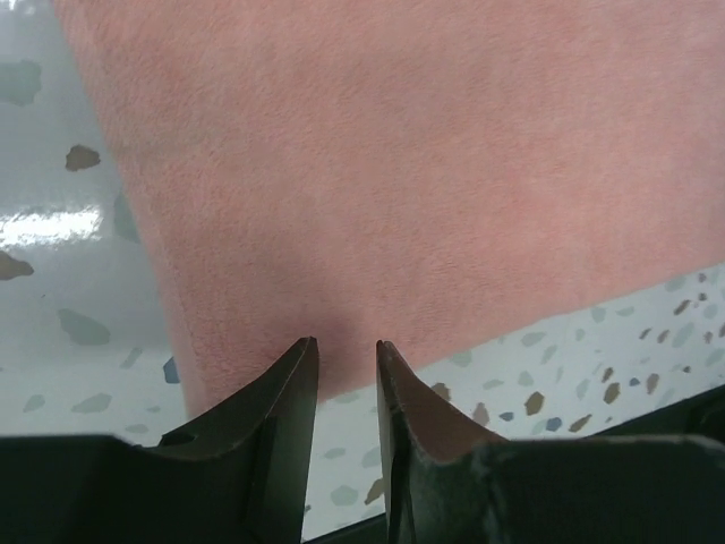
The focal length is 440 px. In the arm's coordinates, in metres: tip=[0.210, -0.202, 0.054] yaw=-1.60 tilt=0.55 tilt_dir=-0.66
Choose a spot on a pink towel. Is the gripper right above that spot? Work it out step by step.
Pink towel: at (432, 176)
Spot straight below the gripper: (315, 298)
Error right in the picture ~ 0.052 m
Error up in the picture ~ 0.048 m
Picture right, in the arm's axes = (cos(yaw), sin(yaw)) = (cos(-1.60), sin(-1.60)) = (-0.029, -1.000)
Picture up, in the arm's axes = (-sin(yaw), cos(yaw)) = (1.000, -0.029)
Move = error right * picture right + error up * picture up = 0.052 * (-0.029, -1.000) + 0.048 * (1.000, -0.029) = (0.046, -0.053) m
Target = tip + move = (0.210, -0.202) + (0.046, -0.053) = (0.256, -0.255) m
Length of the move = sqrt(0.046**2 + (-0.053)**2) = 0.070 m
Lined up (within 0.02 m)? 0.070 >= 0.02, so no
